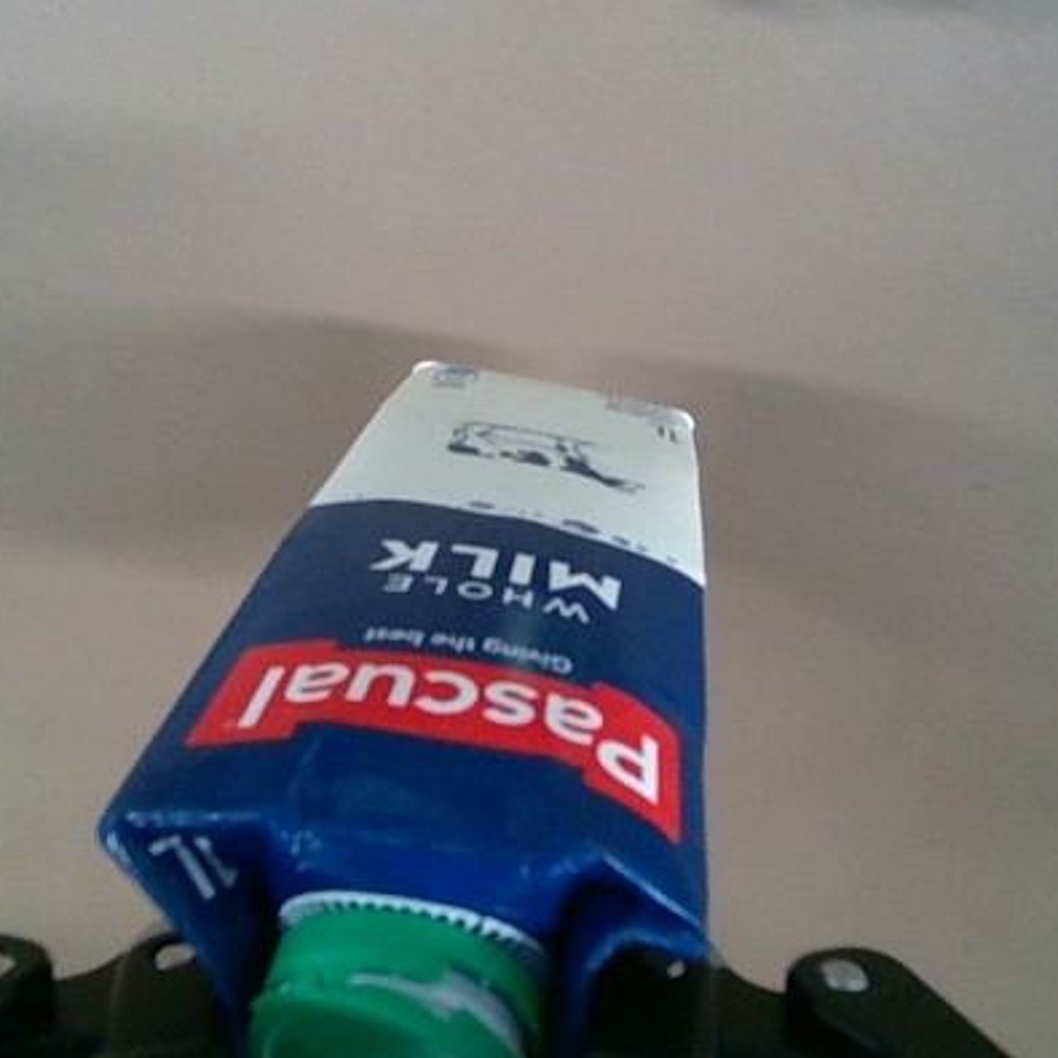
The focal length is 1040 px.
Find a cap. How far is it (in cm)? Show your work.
Pixel: (397, 1024)
Opposite edges: (250, 1029), (539, 1029)
Size in pixels = 539 − 250 = 289 px
Real size ≈ 2.9 cm
Distance from the camera = focal length × real size ÷ size in pixels = 1040 × 2.9 ÷ 289 = 10.4 cm
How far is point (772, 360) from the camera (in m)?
0.383
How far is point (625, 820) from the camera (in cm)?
10.9
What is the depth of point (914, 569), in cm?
41.4
